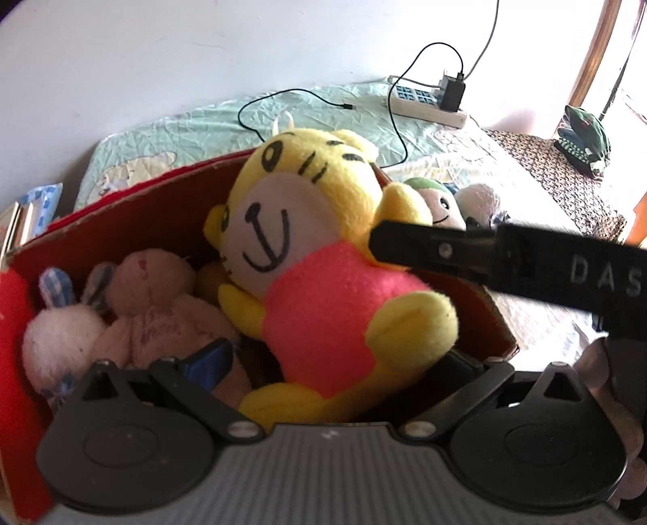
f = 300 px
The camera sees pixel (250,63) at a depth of 456 millimetres.
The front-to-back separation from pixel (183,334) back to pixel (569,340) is 115 millimetres.
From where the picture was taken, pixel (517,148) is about 775 millimetres away.
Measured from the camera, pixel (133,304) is 155 millimetres away.
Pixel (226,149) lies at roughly 400 millimetres from the camera.
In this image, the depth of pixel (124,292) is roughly 156 millimetres.
